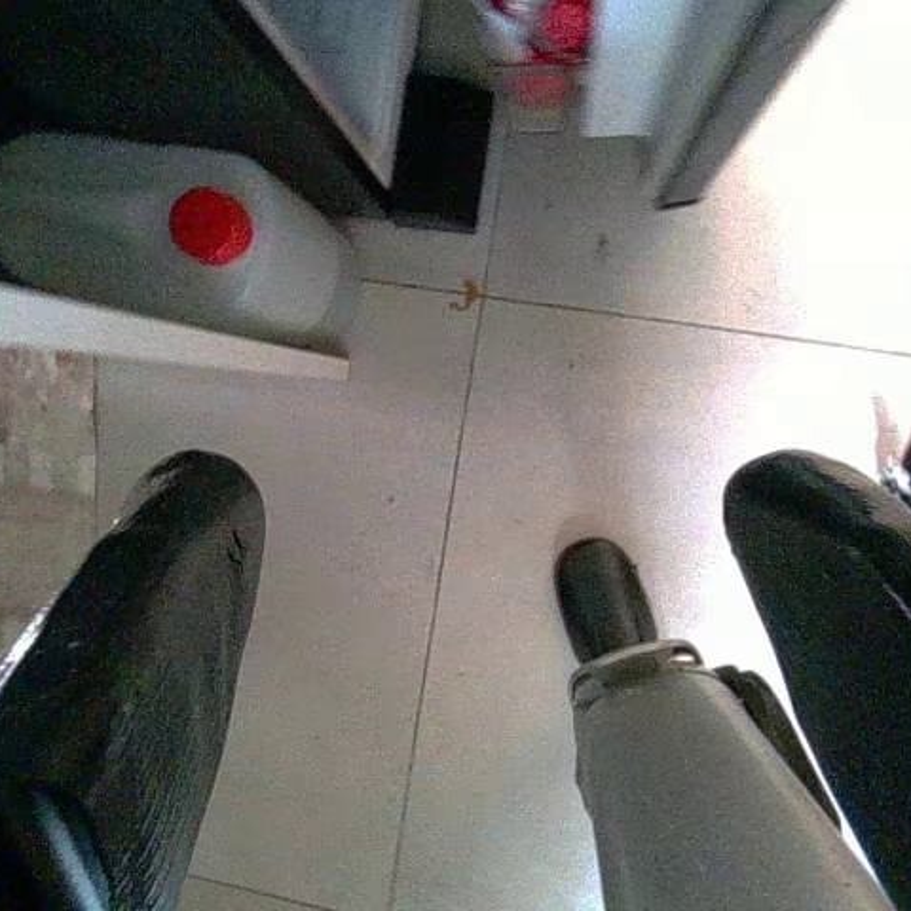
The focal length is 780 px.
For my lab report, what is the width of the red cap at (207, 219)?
About 4.6 cm

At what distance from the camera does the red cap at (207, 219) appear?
About 43.5 cm

